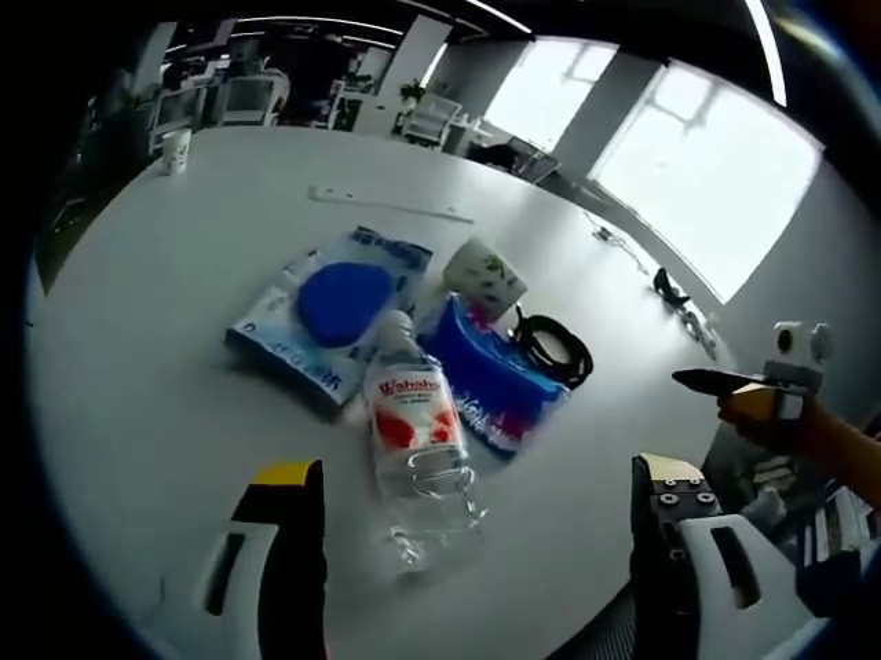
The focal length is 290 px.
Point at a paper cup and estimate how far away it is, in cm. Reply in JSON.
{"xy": [478, 274], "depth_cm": 30.1}
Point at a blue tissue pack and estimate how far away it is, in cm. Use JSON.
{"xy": [307, 330], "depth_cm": 21.0}
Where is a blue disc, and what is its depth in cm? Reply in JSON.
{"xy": [344, 296], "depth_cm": 24.4}
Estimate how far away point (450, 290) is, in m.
0.32
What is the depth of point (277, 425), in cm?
15.8
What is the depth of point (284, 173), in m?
0.38
